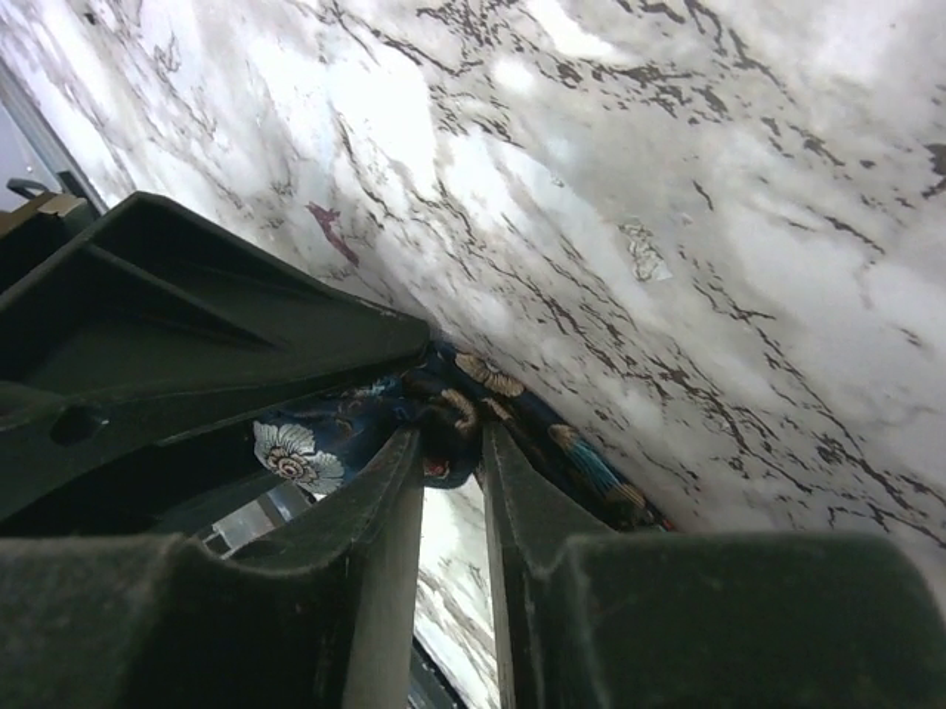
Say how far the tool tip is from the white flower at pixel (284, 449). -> Close to 4 centimetres.
